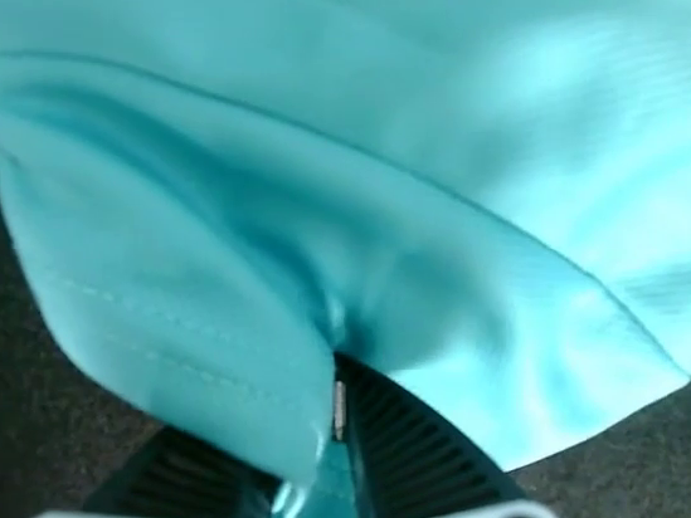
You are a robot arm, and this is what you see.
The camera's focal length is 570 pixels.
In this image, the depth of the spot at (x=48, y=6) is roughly 0.10 m.
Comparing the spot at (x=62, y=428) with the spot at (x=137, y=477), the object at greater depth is the spot at (x=62, y=428).
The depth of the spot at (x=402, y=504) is 0.08 m.
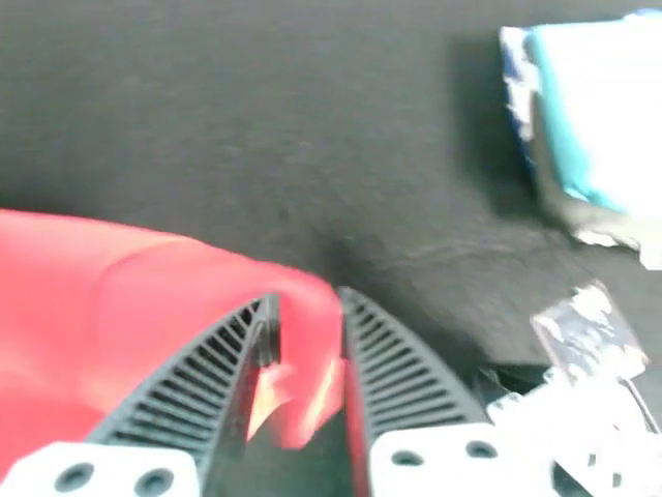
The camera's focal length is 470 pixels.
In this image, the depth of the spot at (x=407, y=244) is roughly 0.33 m.
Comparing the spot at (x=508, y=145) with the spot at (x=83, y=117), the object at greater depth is the spot at (x=83, y=117).
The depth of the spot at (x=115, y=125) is 0.38 m.
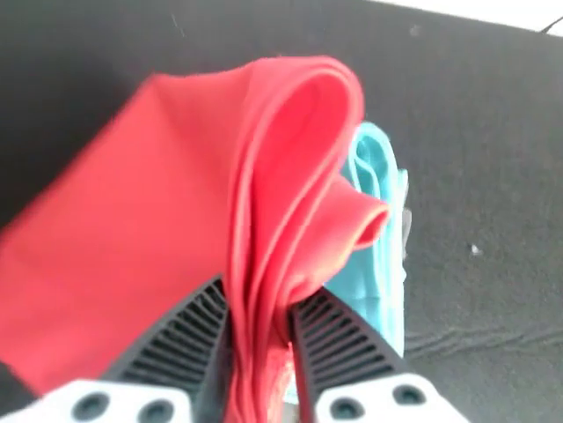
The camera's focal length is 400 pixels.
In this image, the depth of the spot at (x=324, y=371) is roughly 0.08 m.
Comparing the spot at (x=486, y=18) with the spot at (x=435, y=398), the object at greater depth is the spot at (x=486, y=18).
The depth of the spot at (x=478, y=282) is 0.33 m.
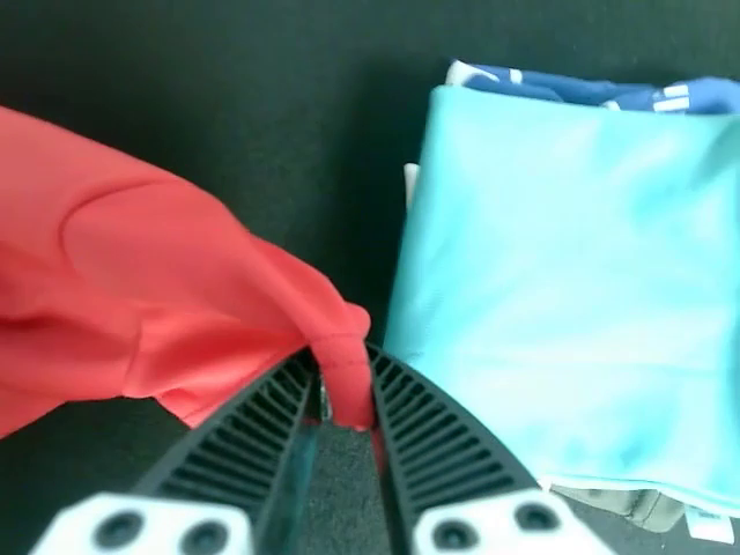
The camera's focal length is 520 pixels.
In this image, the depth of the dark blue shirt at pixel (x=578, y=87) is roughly 0.26 m.
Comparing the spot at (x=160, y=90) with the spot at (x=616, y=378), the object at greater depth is the spot at (x=160, y=90).
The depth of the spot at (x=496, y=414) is 0.18 m.
